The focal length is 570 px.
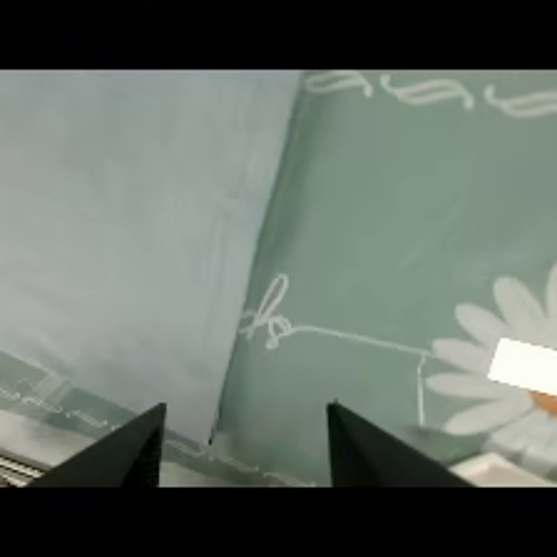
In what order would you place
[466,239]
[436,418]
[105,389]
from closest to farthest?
[466,239] < [436,418] < [105,389]

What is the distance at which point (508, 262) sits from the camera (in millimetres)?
232

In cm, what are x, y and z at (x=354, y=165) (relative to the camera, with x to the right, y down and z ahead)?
(4.6, -5.9, 23.3)

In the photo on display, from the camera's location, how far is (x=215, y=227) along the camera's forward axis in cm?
27.5

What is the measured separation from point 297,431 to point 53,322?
166 mm

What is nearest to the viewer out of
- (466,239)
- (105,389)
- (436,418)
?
(466,239)

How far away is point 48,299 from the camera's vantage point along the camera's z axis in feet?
1.144

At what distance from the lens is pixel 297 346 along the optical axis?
298 millimetres

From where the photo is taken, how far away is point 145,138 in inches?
10.30

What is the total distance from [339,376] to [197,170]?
0.128 metres

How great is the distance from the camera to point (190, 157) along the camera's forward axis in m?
0.259

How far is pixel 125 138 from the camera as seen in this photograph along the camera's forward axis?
0.870ft

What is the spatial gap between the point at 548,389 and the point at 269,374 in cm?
13.6

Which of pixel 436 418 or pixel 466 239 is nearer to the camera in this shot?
pixel 466 239

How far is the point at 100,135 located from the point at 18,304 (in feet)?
0.468

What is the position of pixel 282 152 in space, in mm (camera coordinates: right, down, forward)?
(17, -66, 241)

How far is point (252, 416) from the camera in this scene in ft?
1.123

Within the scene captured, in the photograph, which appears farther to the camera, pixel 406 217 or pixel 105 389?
pixel 105 389

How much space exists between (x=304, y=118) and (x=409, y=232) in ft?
0.211

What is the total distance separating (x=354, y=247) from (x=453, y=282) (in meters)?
0.045

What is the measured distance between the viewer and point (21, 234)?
32.6 cm

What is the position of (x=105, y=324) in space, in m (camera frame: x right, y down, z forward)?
(-0.082, 0.009, 0.343)

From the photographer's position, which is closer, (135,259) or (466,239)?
(466,239)
